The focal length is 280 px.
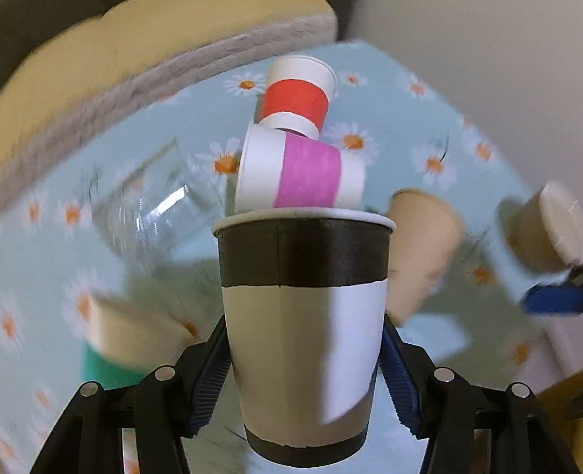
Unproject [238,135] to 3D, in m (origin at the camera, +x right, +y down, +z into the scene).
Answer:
(-0.056, -0.107, 0.274)

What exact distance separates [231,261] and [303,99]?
0.615 ft

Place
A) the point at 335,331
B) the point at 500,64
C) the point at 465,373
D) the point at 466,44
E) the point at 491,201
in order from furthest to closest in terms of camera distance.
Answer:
the point at 466,44 → the point at 500,64 → the point at 491,201 → the point at 465,373 → the point at 335,331

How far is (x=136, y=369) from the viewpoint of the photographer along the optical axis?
12.7 centimetres

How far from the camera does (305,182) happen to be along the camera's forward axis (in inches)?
7.52

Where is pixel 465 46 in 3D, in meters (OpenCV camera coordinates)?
(0.407, -0.471, 0.452)

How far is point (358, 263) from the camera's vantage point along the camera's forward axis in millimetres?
83

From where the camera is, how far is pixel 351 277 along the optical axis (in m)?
0.082

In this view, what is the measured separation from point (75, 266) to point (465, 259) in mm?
381

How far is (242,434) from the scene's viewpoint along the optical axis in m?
0.166

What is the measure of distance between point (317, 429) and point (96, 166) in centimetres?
32.0

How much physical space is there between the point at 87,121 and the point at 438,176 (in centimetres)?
67.0

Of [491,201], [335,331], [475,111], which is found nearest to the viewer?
[335,331]

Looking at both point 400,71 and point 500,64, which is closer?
point 400,71

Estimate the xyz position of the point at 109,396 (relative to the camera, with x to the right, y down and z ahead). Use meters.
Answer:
(-0.060, 0.050, 0.064)

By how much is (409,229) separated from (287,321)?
132 mm

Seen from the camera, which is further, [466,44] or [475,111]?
[475,111]

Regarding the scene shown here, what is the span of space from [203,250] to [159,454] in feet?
0.616

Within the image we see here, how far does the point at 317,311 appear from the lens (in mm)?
78

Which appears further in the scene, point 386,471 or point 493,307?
point 493,307

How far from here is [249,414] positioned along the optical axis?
9.0 cm

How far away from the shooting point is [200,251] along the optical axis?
0.220m

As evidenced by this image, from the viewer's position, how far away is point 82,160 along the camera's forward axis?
0.251 metres
